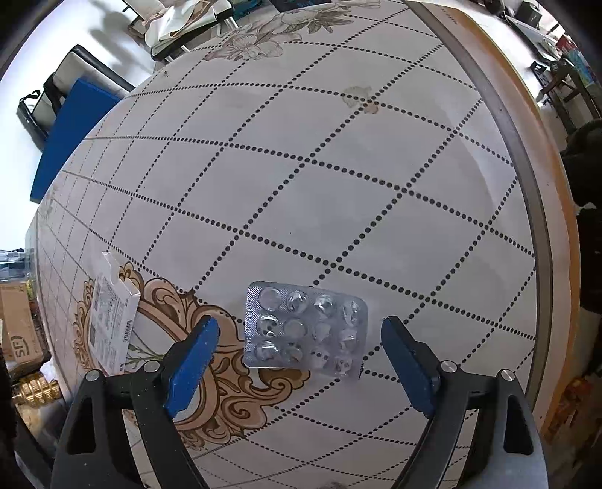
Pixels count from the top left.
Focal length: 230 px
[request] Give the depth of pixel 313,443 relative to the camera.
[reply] Pixel 313,443 sits about 134 mm away.
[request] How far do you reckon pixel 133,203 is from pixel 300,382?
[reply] I'd say 214 mm.
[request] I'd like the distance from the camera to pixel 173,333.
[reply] I'd estimate 166 mm.
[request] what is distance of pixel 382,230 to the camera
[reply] Its depth is about 133 mm.
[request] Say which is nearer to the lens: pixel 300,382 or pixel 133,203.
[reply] It's pixel 300,382.
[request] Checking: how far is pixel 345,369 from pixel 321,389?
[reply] Somewhere around 23 mm.
